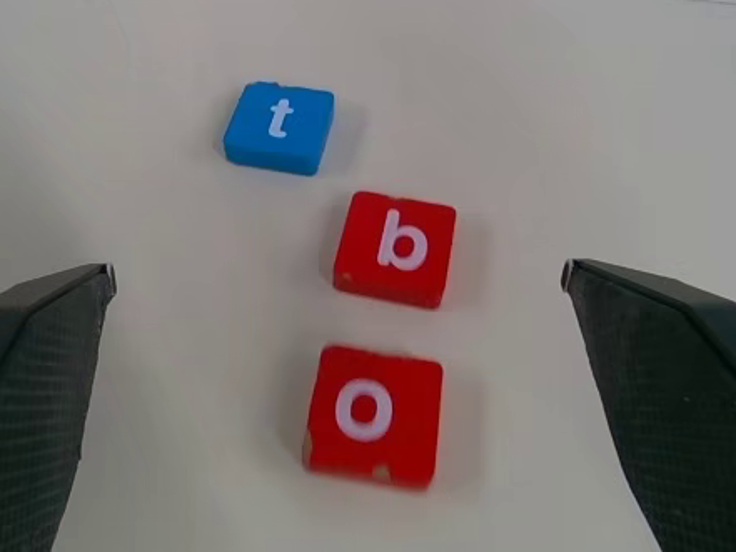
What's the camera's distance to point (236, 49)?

The distance from the camera to point (236, 49) is 0.236 m.

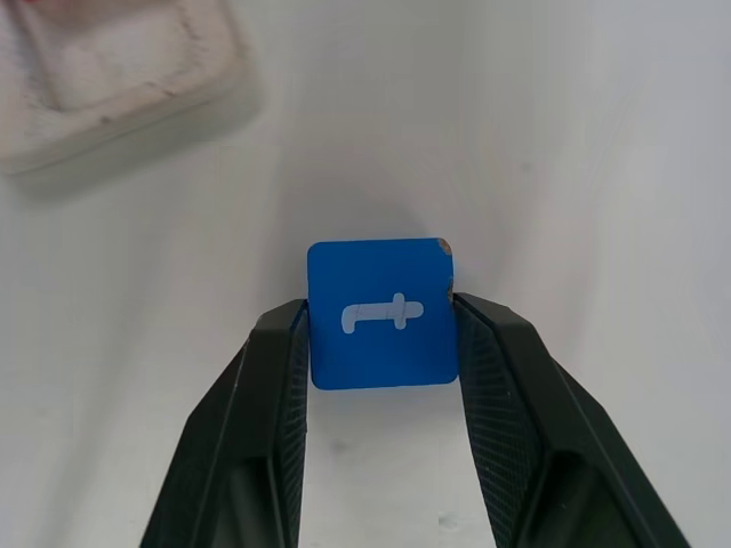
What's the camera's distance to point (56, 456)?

The distance from the camera to point (56, 456) is 0.105 m.

